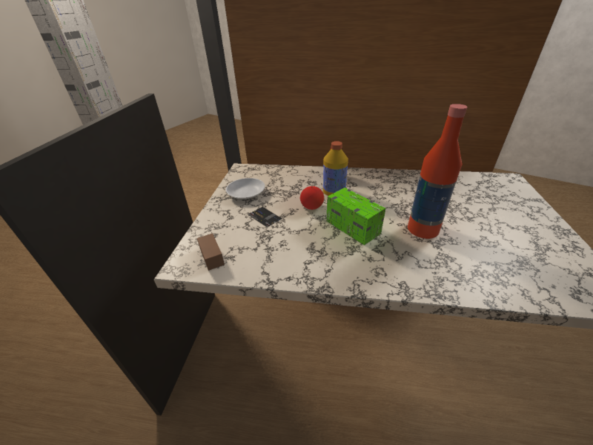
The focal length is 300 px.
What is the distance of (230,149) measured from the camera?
7.507ft

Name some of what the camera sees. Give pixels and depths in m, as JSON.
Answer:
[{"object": "bottle", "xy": [334, 169], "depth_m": 0.829}, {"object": "card", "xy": [264, 216], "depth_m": 0.813}, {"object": "bowl", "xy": [245, 188], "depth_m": 0.935}]

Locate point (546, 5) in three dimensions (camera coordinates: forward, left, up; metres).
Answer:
(0.843, -0.712, 0.617)

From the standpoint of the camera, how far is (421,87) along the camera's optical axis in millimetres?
1012

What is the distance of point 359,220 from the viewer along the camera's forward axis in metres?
0.685

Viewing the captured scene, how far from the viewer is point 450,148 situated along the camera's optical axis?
23.56 inches

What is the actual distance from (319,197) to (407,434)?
0.941m

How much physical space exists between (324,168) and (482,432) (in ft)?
3.636

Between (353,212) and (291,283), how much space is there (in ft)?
0.718

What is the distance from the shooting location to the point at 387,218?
791 millimetres

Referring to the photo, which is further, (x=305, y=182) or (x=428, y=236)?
(x=305, y=182)

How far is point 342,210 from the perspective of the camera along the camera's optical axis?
0.716 m

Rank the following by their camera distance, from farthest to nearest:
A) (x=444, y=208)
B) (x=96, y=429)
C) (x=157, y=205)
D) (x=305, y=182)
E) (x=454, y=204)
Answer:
1. (x=96, y=429)
2. (x=157, y=205)
3. (x=305, y=182)
4. (x=454, y=204)
5. (x=444, y=208)

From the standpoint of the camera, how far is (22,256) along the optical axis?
6.254 feet

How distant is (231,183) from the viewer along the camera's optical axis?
3.042 feet

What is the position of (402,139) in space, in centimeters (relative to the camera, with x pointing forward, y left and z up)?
(112.7, -40.2, 31.8)

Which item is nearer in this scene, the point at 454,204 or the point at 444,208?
the point at 444,208

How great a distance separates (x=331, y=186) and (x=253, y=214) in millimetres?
242
